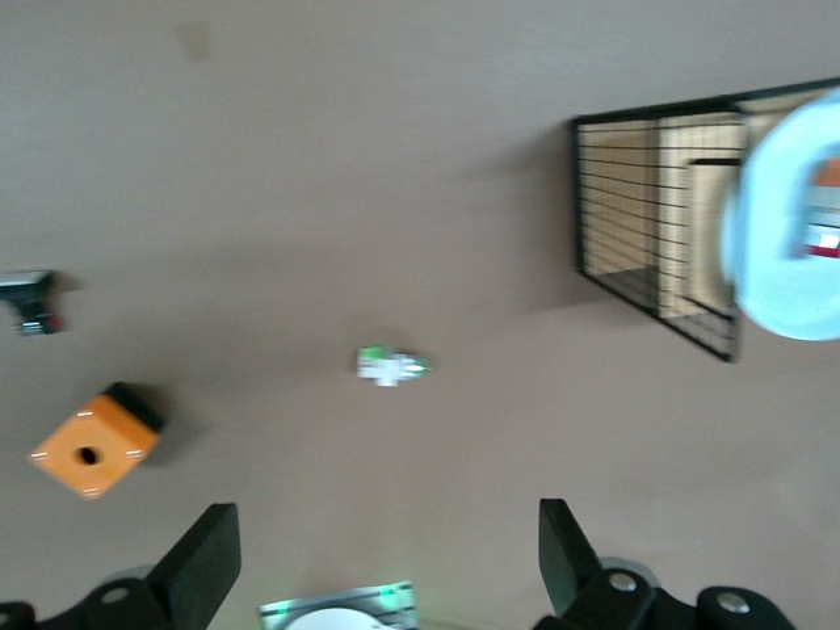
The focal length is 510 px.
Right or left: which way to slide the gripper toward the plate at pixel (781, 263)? right
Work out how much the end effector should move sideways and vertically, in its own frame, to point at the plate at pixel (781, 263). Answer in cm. right: 28.8, up: 8.7
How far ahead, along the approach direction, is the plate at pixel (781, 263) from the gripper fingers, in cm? 23.7
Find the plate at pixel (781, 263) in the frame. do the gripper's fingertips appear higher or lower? lower
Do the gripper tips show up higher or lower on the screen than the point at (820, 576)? higher
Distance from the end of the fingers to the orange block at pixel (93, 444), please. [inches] 17.3
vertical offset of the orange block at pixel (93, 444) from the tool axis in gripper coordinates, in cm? down: 8.2
